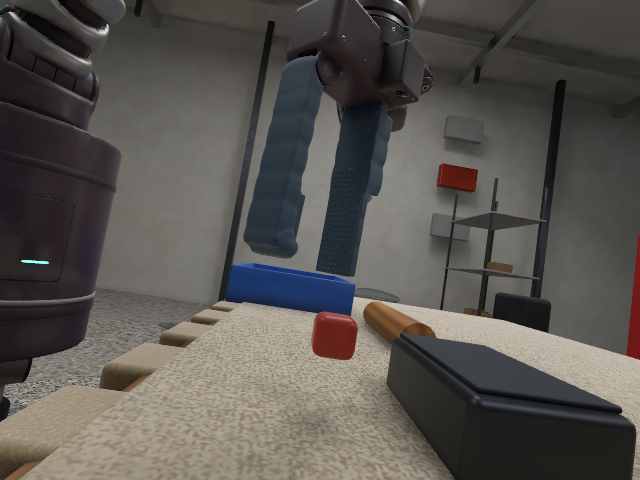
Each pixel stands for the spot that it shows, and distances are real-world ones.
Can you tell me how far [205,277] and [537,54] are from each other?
19.254 feet

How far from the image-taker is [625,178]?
609.5 centimetres

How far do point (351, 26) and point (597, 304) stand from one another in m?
7.456

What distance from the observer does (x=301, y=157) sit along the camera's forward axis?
0.754 feet

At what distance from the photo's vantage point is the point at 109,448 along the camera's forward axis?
0.189 m

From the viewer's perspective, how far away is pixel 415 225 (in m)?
5.791

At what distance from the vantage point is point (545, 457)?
210mm

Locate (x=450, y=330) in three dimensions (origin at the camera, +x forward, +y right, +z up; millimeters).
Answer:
(910, 338, -234)

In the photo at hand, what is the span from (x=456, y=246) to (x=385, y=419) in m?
5.957

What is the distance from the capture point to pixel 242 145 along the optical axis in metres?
5.670

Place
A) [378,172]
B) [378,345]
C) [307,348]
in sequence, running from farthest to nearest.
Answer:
[378,345]
[307,348]
[378,172]

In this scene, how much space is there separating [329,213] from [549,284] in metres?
6.827

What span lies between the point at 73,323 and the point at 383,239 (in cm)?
537.8

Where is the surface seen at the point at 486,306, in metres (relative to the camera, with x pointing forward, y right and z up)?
(5.797, 2.746, -1.097)

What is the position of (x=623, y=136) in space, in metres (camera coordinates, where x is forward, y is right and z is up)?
(6.137, 5.299, 1.807)

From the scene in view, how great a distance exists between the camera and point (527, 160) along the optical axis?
235.82 inches

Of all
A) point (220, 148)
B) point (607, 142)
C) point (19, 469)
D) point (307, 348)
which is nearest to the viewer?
point (19, 469)

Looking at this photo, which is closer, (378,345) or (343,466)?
(343,466)

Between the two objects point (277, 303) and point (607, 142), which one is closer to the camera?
point (277, 303)

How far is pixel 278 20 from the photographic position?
5.424 m

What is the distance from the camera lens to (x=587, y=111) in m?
6.117

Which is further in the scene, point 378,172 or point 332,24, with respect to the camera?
point 378,172

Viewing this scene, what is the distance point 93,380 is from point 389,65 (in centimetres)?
251.0
